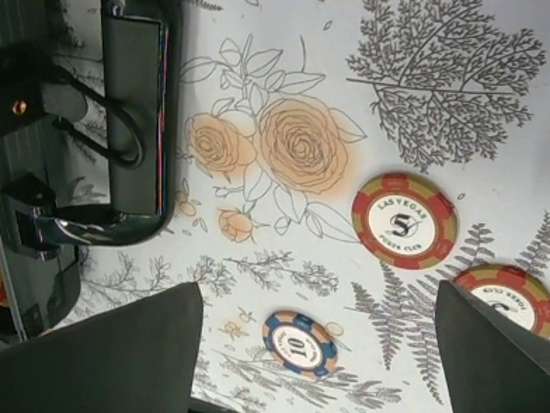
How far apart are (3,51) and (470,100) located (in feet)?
0.550

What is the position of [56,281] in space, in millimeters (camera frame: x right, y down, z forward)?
(-116, 41, 304)

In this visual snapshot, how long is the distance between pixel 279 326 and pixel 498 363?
179 mm

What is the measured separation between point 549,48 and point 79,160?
0.718ft

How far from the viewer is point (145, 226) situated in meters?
0.252

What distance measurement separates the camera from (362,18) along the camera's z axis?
0.562ft

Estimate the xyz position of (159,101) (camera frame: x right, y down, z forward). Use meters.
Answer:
(-0.043, -0.039, 0.211)

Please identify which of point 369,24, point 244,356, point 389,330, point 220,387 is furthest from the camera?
point 220,387

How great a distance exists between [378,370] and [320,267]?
2.34 inches

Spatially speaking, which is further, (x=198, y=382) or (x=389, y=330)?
(x=198, y=382)

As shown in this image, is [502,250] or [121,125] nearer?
[502,250]

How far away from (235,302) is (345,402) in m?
0.076

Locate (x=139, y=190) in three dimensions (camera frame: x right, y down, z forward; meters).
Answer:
(-0.056, -0.007, 0.237)

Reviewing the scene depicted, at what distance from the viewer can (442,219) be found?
7.42 inches

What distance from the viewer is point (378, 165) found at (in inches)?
7.67

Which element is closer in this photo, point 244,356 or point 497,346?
point 497,346

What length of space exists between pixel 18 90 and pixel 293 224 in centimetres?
11.6

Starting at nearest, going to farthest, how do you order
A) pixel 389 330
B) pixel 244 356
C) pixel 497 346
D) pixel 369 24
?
1. pixel 497 346
2. pixel 369 24
3. pixel 389 330
4. pixel 244 356

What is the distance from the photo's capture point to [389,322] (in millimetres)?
231

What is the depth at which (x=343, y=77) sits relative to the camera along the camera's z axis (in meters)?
0.185

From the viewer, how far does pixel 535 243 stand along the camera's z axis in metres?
0.178

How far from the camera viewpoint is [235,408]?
333 millimetres

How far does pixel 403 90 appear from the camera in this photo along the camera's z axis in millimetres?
176
